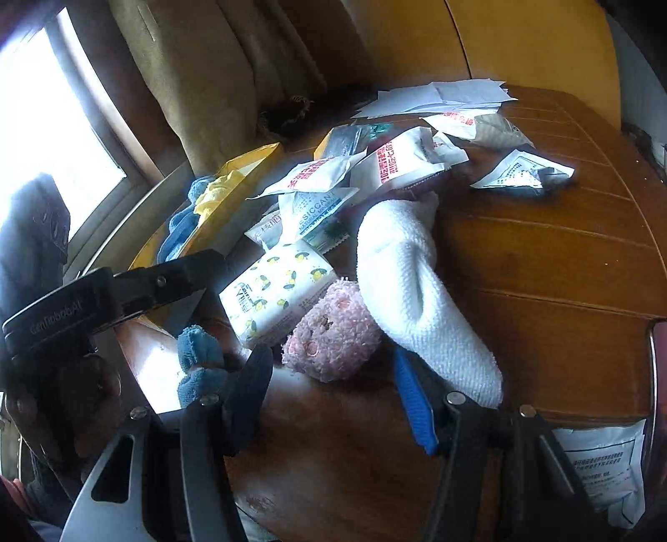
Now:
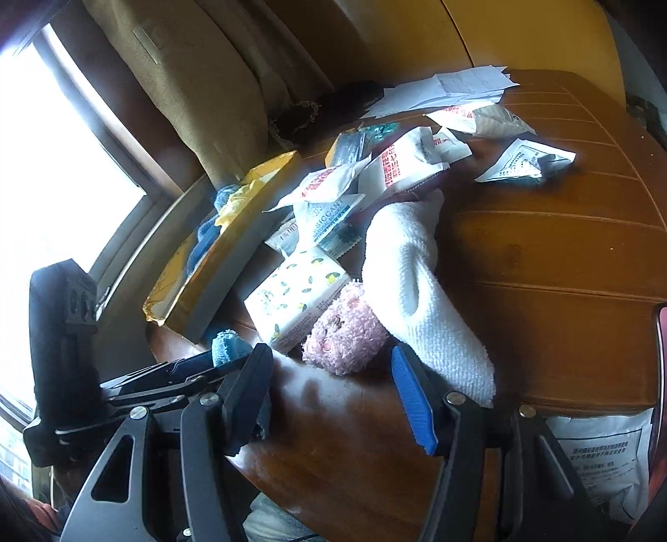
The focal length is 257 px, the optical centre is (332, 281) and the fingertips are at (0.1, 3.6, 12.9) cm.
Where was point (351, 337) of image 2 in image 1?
[341, 340]
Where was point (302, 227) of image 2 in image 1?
[287, 219]
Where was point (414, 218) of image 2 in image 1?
[413, 216]
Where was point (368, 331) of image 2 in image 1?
[360, 335]
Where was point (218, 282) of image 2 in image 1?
[192, 274]
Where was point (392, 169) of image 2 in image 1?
[389, 166]
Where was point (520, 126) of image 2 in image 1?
[520, 137]
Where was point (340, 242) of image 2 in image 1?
[326, 238]
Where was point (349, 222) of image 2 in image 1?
[338, 217]
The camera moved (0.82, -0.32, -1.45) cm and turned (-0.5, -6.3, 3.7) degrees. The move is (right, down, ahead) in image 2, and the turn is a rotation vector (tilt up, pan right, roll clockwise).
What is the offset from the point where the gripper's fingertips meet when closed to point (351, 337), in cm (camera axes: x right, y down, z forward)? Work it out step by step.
Match in image 1: (341, 340)
Lens distortion: small
Corrected for the turn = (341, 340) rotated by (0.5, 6.3, -3.7) degrees = (373, 337)
Disparity in x = 373 − 351 = 22 px
Pixels from centre = 373 − 332 = 41 px
Depth = (focal length × move right − pixels from centre × move ahead) ÷ disparity = (257 × 0.82 − 41 × (-1.45)) ÷ 22 = (210.74 − (-59.45)) ÷ 22 = 270.19 ÷ 22 = 12.3 cm
Right of the camera = (x − centre x) × depth ÷ focal length = (351 − 332) × 12.3 ÷ 257 = 0.9 cm
Down from the camera = (y − centre y) × depth ÷ focal length = (337 − 281) × 12.3 ÷ 257 = 2.7 cm
Offset = (right, down, depth) − fingertips = (0.9, 2.7, 12.3) − (0.1, 3.6, 12.9) = (0.8, -0.9, -0.6) cm
If I closed now, would that point be between the fingertips? maybe
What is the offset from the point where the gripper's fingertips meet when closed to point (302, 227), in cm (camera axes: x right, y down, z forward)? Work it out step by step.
Match in image 1: (287, 219)
Lens distortion: too large to triangulate
Depth ≈ 21.2 cm
Right of the camera = (x − centre x) × depth ÷ focal length = (302 − 332) × 21.2 ÷ 257 = -2.5 cm
Down from the camera = (y − centre y) × depth ÷ focal length = (227 − 281) × 21.2 ÷ 257 = -4.5 cm
Offset = (right, down, depth) − fingertips = (-2.5, -4.5, 21.2) − (0.1, 3.6, 12.9) = (-2.6, -8.1, 8.3) cm
If I closed now, would that point be between the fingertips? no
